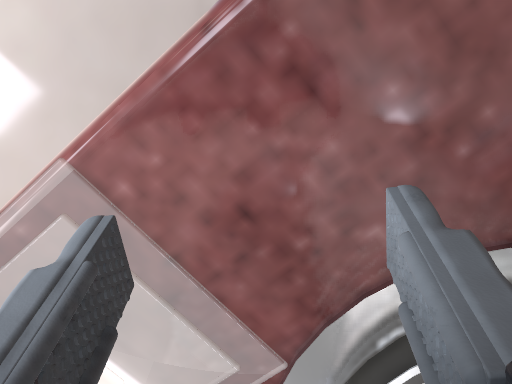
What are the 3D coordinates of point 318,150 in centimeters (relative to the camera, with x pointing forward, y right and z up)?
(22.7, 3.0, 2.0)

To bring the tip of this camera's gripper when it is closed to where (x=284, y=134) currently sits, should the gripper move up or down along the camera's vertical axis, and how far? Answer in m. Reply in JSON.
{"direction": "up", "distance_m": 0.043}

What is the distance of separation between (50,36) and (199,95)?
958mm

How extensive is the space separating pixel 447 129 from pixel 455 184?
0.097ft

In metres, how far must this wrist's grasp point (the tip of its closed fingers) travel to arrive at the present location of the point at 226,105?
0.087

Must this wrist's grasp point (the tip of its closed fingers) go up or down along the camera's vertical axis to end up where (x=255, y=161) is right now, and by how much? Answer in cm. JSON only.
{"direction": "up", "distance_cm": 3.0}

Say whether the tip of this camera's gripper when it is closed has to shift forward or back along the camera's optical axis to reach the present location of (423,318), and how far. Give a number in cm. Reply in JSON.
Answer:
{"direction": "back", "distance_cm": 4.2}

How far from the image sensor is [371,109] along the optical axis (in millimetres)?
218

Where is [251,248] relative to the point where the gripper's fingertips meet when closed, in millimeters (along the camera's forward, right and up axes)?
(98, -1, -15)

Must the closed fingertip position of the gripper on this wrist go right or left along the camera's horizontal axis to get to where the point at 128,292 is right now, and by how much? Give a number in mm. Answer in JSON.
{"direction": "left", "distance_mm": 41}

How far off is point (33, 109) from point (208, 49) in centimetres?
102.4

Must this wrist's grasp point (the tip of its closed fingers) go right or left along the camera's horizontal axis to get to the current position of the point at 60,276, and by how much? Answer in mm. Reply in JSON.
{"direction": "left", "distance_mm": 48}

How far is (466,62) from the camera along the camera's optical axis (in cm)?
20.9

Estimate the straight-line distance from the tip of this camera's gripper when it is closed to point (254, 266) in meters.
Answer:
0.106

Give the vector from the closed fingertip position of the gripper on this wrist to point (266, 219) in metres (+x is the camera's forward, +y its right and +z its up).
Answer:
(0.091, 0.006, 0.001)

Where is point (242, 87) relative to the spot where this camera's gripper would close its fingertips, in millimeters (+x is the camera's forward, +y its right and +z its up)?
(62, -5, 63)

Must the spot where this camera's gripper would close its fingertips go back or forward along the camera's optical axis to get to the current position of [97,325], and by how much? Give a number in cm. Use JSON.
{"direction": "back", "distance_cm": 2.3}

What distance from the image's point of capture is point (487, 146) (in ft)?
0.738

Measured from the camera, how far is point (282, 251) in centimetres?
25.2

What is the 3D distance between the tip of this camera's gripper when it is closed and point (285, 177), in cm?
8.5
